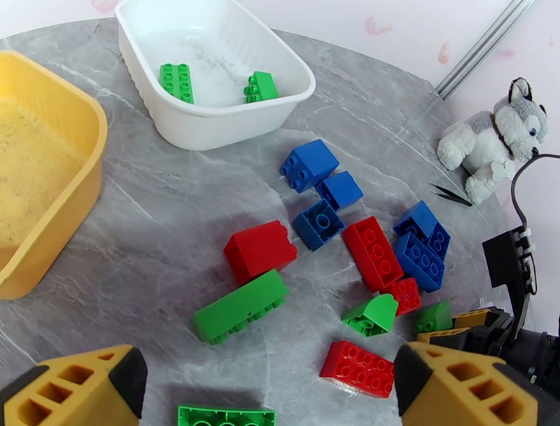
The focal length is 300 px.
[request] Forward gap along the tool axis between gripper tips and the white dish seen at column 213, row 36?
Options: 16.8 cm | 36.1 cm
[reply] 36.1 cm
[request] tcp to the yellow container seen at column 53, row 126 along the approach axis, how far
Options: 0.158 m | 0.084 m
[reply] 0.158 m
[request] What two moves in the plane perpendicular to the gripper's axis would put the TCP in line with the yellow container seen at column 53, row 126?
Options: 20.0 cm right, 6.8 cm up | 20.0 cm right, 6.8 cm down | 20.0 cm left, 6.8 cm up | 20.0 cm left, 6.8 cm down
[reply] 20.0 cm left, 6.8 cm up
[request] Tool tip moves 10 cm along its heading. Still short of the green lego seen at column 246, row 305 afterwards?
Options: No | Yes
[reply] No
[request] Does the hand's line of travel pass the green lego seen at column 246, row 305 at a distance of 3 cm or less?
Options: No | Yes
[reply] No
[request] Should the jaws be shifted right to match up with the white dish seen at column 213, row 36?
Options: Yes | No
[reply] No
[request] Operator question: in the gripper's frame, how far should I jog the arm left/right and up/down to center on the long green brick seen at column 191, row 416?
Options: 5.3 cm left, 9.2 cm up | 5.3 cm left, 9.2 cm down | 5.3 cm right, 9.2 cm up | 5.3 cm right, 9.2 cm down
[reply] 5.3 cm left, 9.2 cm down
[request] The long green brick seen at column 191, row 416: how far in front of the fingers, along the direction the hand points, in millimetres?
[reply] 16 mm.
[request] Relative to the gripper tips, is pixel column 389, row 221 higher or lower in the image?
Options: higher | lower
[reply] higher
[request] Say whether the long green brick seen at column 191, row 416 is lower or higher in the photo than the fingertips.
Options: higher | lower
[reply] lower
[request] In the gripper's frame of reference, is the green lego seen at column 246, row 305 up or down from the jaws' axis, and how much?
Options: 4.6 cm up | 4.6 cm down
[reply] 4.6 cm down
